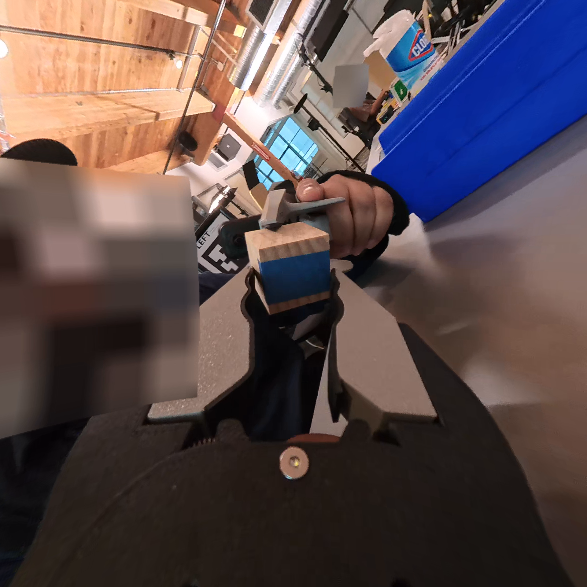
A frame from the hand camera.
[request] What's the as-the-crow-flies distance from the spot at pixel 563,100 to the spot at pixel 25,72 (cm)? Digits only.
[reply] 391.2
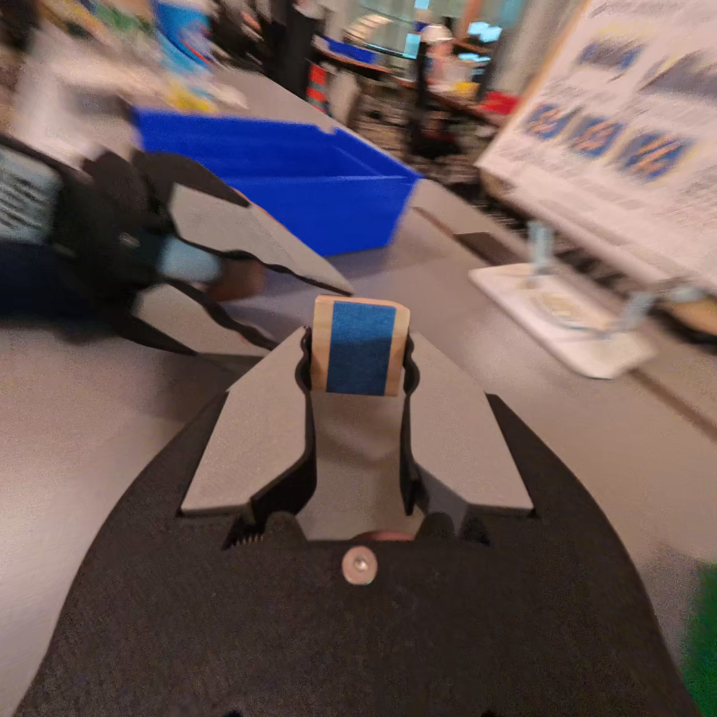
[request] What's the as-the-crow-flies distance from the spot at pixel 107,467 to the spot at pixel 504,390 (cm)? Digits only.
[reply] 32.7
